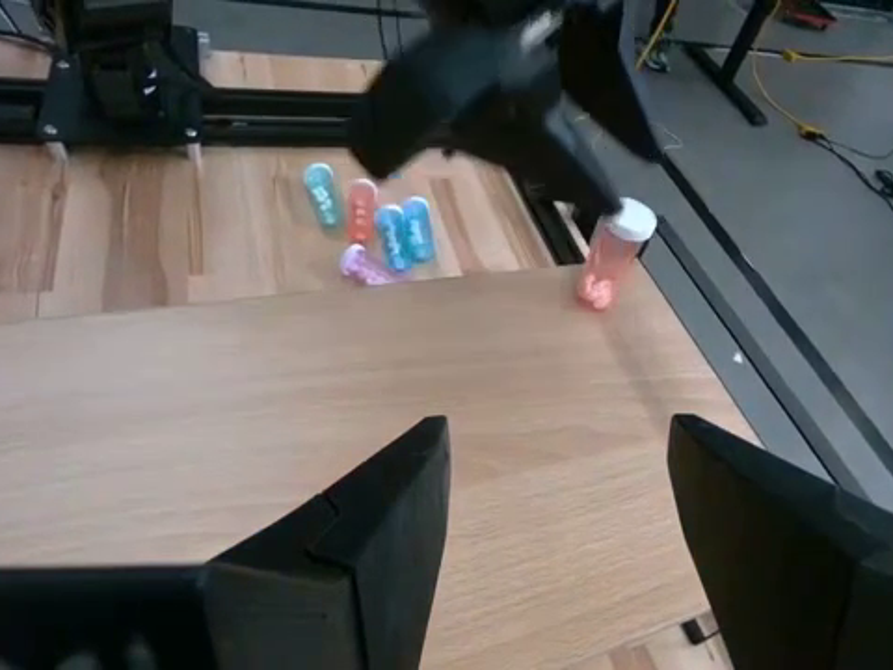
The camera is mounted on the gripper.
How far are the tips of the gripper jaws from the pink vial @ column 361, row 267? 42.3 centimeters
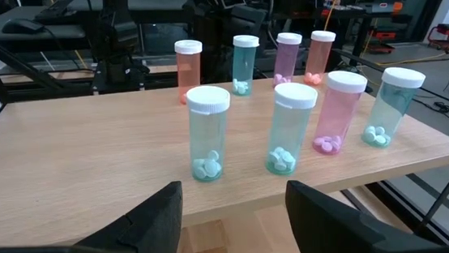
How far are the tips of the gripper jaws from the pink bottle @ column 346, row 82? 12.7 centimeters
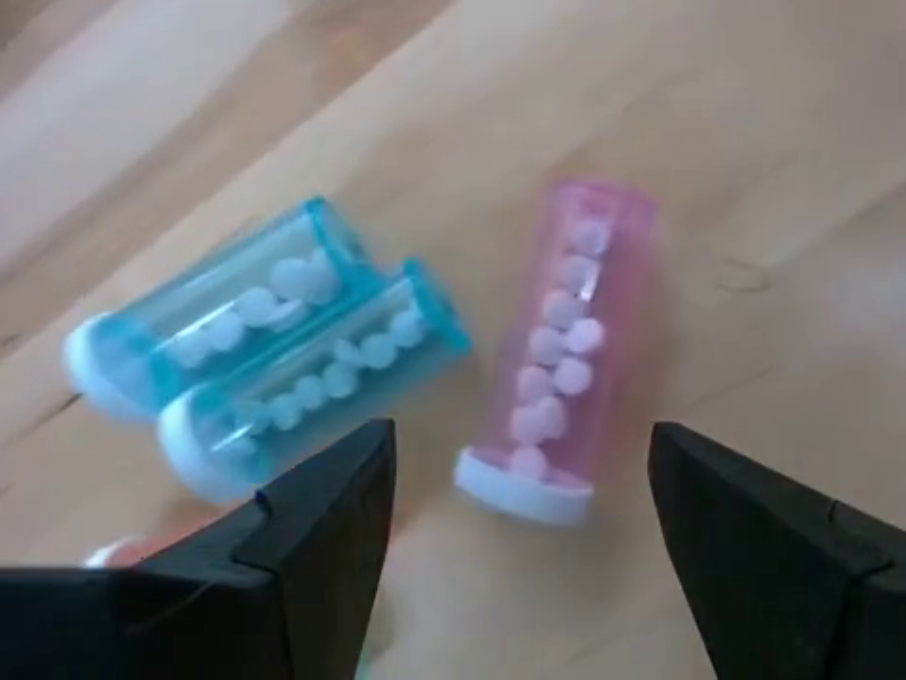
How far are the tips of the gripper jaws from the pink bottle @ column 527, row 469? 1.3 centimeters
